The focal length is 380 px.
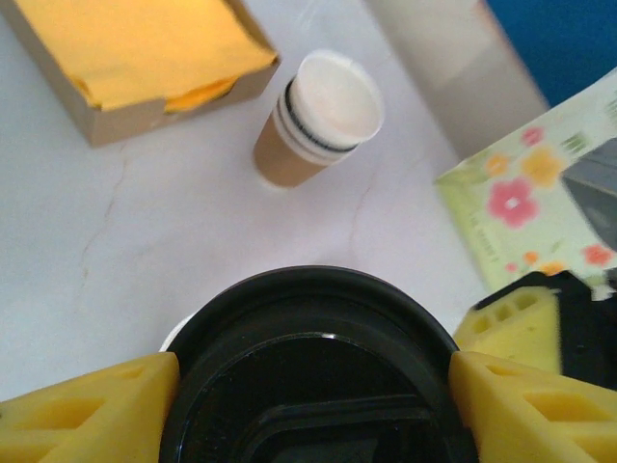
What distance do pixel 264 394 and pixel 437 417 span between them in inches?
1.46

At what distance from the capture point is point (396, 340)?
0.278 ft

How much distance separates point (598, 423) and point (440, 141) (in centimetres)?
60.4

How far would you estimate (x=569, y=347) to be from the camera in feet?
0.590

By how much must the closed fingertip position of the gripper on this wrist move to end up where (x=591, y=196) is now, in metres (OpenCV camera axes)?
(0.104, -0.048, 0.046)

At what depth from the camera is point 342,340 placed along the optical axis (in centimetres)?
8.3

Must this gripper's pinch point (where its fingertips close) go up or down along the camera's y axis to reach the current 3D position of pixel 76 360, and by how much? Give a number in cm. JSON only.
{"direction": "down", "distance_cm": 6.1}

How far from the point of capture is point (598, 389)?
7.0 centimetres

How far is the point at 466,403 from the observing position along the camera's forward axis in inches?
3.32

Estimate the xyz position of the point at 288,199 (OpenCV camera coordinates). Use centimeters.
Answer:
(-2.3, -3.5, 42.4)

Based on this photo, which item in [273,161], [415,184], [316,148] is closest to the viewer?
[316,148]

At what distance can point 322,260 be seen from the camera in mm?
419

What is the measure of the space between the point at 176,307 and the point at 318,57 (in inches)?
9.70

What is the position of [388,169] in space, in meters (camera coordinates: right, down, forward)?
(0.111, -0.086, 0.527)

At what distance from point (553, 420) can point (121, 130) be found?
1.187 ft

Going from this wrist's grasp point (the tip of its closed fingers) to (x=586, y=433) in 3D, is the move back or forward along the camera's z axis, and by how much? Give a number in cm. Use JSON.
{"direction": "back", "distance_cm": 3.6}

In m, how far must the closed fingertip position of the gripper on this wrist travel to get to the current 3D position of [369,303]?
0.022

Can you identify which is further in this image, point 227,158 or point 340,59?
point 227,158

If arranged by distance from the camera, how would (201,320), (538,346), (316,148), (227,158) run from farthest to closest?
(227,158) > (316,148) > (538,346) > (201,320)

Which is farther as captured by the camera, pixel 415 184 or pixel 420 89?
pixel 420 89

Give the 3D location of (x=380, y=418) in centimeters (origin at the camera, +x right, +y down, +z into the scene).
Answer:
(1.5, 4.1, 8.2)

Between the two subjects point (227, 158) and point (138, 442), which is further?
point (227, 158)

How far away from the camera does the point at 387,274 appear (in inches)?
18.06

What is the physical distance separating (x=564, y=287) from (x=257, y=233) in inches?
10.84

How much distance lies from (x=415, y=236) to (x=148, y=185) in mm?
333

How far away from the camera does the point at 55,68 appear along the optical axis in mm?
303

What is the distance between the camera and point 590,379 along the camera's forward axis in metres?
0.183
